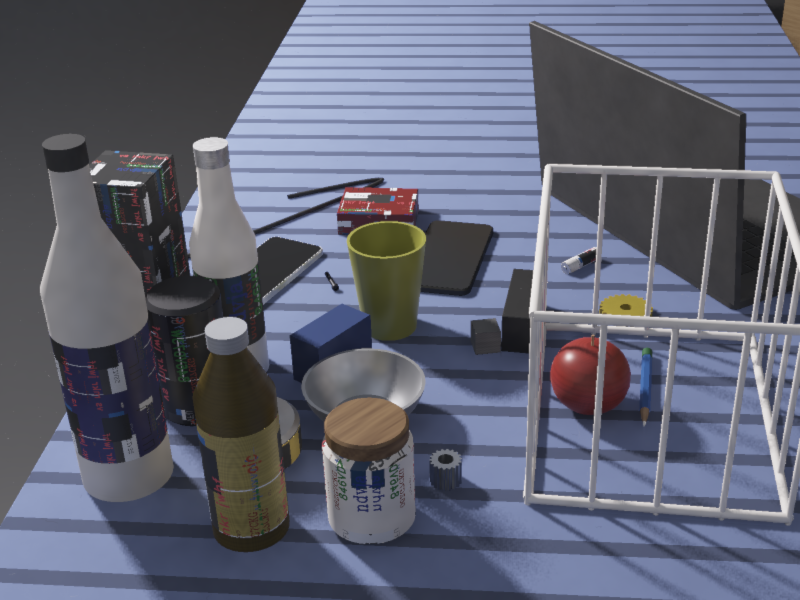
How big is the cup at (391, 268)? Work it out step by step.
Real span: about 11.8 cm
Edges: (382, 222), (405, 337)
Span in pixels = sqrt((405 - 382)^2 + (337 - 222)^2) = 117 px
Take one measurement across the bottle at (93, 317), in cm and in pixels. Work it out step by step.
Real span: about 7.4 cm
Edges: (48, 327), (146, 307)
Span in pixels = sqrt((146 - 48)^2 + (327 - 307)^2) = 100 px
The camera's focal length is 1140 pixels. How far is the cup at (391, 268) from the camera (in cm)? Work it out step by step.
Distance = focal length * real span / span in pixels = 1140 * 11.8 / 117 = 115.0 cm
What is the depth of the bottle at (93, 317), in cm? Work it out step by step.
Distance = focal length * real span / span in pixels = 1140 * 7.4 / 100 = 84.4 cm
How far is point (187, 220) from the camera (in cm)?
137.4
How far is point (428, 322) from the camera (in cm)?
115.6
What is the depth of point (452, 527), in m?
0.893
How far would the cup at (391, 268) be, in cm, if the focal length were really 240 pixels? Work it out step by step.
Distance = focal length * real span / span in pixels = 240 * 11.8 / 117 = 24.2 cm
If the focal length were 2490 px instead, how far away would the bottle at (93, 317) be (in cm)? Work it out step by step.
Distance = focal length * real span / span in pixels = 2490 * 7.4 / 100 = 184.3 cm
